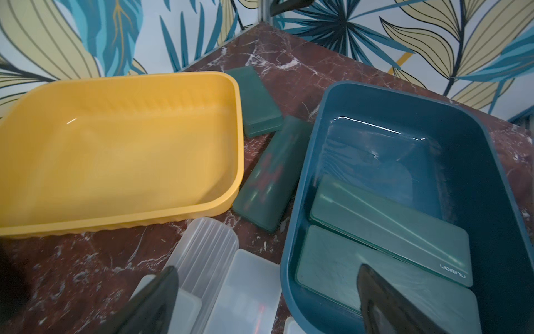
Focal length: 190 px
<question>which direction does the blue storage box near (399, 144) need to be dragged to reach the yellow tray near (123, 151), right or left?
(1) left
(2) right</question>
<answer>(1) left</answer>
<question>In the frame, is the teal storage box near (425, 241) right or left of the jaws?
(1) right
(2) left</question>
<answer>(1) right</answer>
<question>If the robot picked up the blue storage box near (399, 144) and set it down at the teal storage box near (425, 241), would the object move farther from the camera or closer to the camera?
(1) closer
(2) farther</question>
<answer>(1) closer</answer>
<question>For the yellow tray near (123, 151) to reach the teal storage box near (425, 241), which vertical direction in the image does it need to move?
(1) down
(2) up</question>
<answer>(1) down</answer>
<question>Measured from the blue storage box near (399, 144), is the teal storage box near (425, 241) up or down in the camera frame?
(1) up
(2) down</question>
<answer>(2) down</answer>
